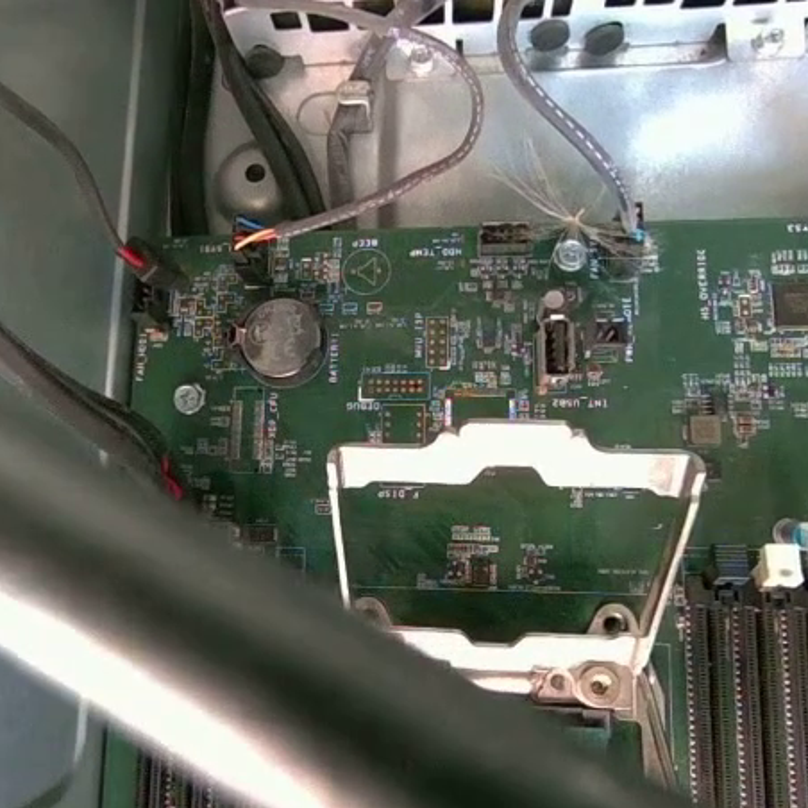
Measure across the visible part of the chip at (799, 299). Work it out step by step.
Physical size ≈ 1.1 cm
Edges: (799, 281), (799, 328)
Size in the image = 328 - 281 = 47 px
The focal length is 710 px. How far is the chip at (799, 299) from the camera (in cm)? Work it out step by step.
Depth = focal length * physical size / size in the image = 710 * 1.1 / 47 = 16.6 cm
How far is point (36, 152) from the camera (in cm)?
14.4
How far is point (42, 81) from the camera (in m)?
0.146
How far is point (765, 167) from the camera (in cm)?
18.5
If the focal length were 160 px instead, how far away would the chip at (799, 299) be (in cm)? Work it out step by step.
Depth = focal length * physical size / size in the image = 160 * 1.1 / 47 = 3.7 cm
